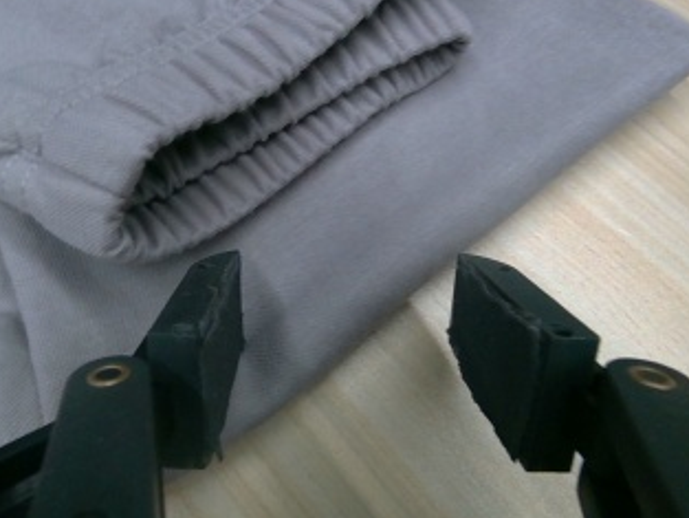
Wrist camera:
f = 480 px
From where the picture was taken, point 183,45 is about 8.9 centimetres away.
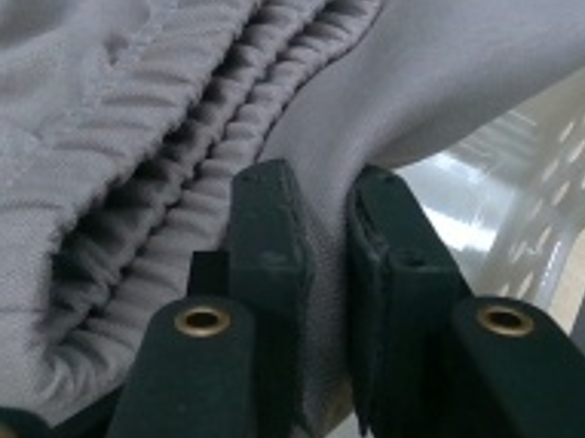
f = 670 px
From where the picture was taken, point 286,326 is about 7.7 centimetres away.
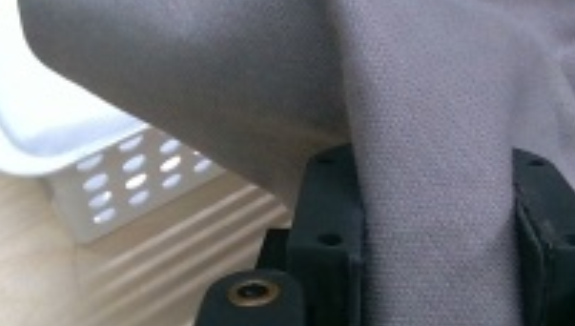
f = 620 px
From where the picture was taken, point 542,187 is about 8.9 centimetres away.
